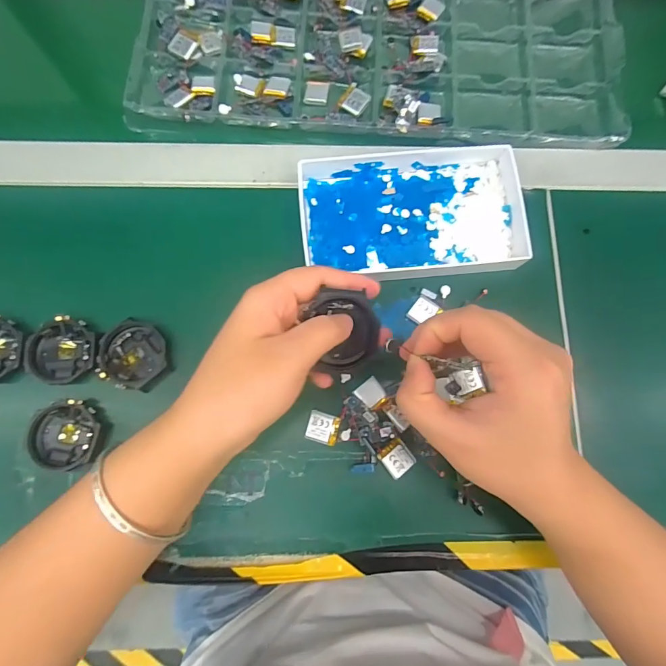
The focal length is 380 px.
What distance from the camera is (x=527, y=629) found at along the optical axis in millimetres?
375

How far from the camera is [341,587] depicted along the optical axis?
0.348 meters

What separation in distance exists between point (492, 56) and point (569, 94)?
0.282 ft

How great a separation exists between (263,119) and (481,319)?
277 mm

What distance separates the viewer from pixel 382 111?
340 millimetres

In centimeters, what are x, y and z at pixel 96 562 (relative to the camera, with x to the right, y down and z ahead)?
(-12.6, 12.3, 20.3)

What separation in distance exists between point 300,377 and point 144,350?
0.541ft

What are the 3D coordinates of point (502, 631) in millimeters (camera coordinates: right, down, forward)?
(160, 281, 356)

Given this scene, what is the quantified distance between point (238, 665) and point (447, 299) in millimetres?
365

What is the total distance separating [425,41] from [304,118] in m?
0.139

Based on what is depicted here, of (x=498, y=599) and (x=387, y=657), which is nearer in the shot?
(x=387, y=657)

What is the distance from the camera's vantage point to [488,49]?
38.4cm

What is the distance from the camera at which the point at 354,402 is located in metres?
0.285

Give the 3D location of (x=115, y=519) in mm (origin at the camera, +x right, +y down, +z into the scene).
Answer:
(-106, 91, 185)

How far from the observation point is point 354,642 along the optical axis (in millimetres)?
287

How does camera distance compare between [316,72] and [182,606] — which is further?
[182,606]

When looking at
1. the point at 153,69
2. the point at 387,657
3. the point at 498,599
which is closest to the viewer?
the point at 387,657

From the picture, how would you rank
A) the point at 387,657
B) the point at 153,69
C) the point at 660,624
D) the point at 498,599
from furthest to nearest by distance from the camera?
the point at 498,599
the point at 153,69
the point at 387,657
the point at 660,624

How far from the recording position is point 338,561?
0.271m

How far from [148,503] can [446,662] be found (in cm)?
24.5

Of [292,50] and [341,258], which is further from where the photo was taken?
[292,50]

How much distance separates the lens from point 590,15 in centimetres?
37.2

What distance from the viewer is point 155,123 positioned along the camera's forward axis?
13.32 inches
